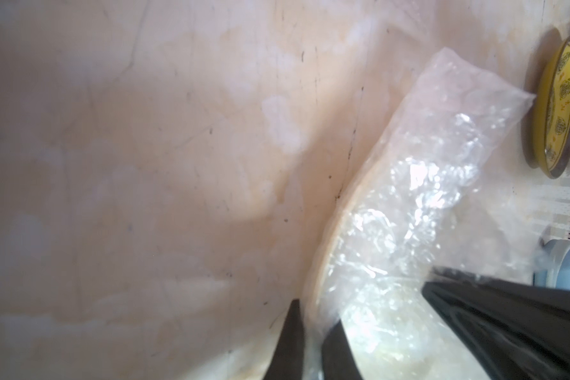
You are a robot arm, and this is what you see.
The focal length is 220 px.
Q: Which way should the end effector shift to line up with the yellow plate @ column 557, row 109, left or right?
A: right
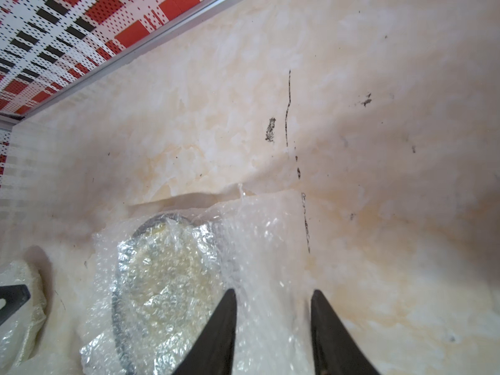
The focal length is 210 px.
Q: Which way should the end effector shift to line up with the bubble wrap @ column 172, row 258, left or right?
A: left
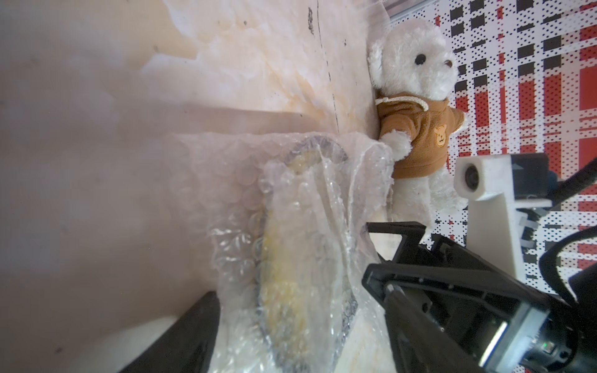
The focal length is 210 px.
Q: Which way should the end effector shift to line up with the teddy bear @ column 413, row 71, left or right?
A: right
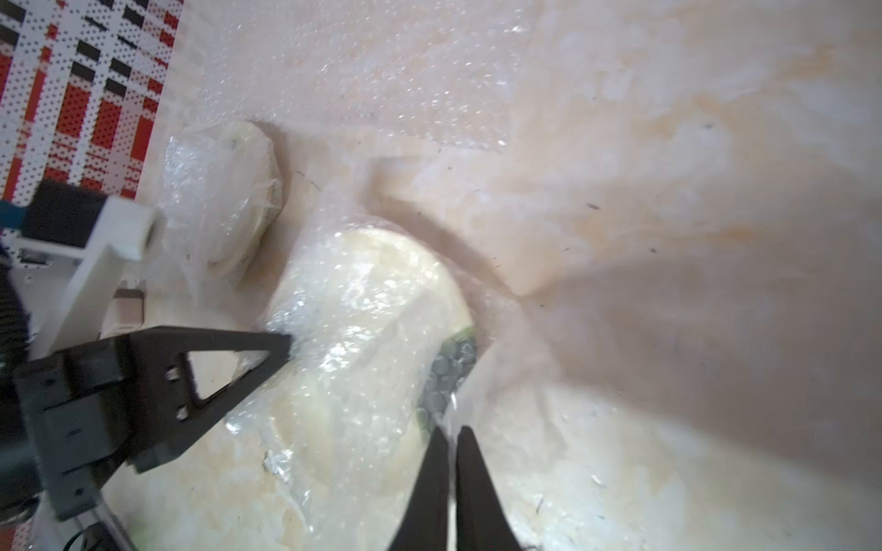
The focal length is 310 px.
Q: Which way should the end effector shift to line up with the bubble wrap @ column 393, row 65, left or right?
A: left
